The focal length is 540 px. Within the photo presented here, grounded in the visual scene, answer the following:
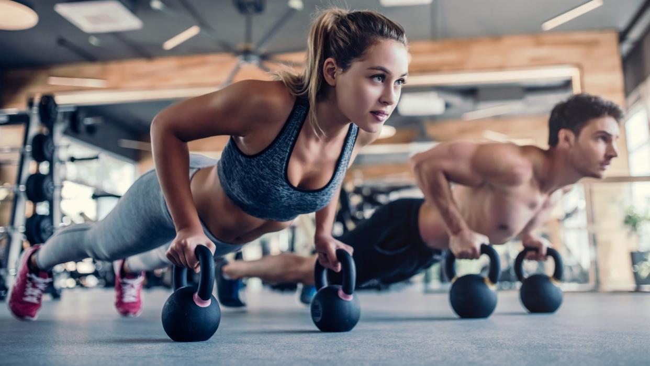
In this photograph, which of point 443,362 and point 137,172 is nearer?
point 443,362

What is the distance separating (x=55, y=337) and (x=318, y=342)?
2.04 feet

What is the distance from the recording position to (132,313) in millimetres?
2068

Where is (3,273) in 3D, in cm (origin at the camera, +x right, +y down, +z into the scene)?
(-203, 57, 343)

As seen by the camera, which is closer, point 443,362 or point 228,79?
point 443,362

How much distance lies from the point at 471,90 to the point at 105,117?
5.63 meters

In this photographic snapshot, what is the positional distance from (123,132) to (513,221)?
27.5 ft

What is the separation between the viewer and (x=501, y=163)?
1915mm

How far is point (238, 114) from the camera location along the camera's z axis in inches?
48.1

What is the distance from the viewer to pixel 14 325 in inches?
63.8

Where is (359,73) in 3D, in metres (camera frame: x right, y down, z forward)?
(0.08, -0.24, 1.20)

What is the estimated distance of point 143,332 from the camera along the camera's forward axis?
138 cm

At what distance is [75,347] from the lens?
3.41 feet

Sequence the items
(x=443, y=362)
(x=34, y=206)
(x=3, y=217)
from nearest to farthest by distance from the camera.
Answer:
(x=443, y=362) < (x=34, y=206) < (x=3, y=217)

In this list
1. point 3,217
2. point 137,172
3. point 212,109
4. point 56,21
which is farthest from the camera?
point 137,172

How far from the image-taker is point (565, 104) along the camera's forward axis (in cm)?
206

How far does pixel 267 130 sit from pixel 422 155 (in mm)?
968

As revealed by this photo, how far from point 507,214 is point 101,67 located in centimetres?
553

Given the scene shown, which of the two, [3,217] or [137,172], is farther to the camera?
[137,172]

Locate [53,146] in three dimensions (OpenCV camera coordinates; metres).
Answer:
(-1.76, -0.23, 3.53)

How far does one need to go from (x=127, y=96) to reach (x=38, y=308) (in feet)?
15.3

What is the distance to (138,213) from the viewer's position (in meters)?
1.50

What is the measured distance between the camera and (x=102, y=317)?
6.57 feet
